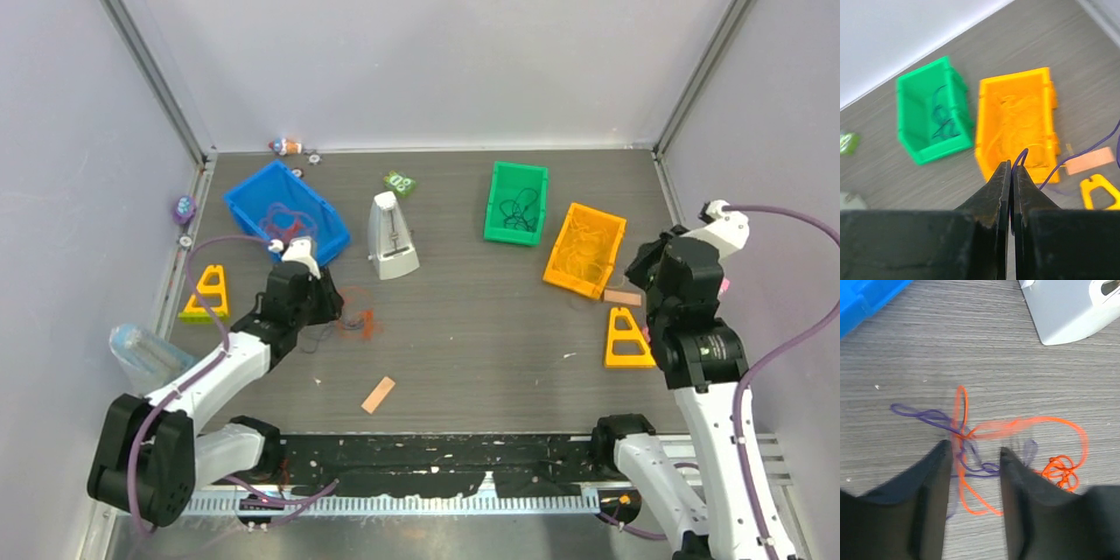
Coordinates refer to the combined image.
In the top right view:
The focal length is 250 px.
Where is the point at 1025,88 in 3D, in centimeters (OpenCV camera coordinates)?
(8.1, -9.0, 43.6)

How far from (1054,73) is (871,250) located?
484 millimetres

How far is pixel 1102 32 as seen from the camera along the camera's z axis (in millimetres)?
452

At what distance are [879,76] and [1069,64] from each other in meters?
0.480

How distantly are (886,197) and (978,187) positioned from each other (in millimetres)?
207

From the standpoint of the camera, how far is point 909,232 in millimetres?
34

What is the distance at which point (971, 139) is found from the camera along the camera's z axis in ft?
1.552

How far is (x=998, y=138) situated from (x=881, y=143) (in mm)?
295

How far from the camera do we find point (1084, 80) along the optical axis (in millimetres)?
437

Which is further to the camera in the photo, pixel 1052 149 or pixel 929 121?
pixel 929 121

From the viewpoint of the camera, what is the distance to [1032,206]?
0.083 metres

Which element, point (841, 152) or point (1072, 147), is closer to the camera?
point (1072, 147)

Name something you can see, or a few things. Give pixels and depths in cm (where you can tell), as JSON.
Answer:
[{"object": "yellow triangular stand", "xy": [1098, 192], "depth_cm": 35.9}, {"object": "orange plastic bin", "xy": [985, 116], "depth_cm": 41.7}, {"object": "green plastic bin", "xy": [908, 116], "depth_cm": 51.1}, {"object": "loose purple thread", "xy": [1118, 140]}]

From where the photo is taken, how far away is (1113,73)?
0.417 metres

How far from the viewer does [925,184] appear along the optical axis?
512 millimetres

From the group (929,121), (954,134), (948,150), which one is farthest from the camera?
(929,121)

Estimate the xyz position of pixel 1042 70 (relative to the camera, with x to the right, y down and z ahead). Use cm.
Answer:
(9.9, -11.0, 39.1)

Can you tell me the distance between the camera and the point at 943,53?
2.026 ft
